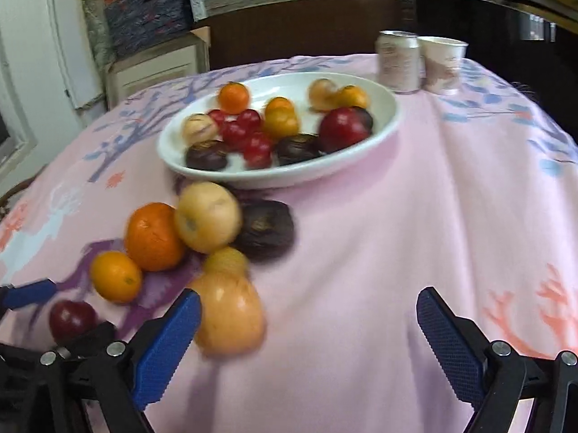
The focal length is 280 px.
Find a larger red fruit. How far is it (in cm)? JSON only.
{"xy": [342, 129], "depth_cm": 19.9}
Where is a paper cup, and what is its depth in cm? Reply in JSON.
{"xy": [442, 54], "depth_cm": 31.4}
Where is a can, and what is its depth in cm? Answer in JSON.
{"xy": [397, 47], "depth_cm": 32.0}
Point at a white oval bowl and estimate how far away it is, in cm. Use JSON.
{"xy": [292, 86], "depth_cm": 36.3}
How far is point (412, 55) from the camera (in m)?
0.325
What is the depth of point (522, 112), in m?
0.280
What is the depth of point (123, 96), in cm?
110.7
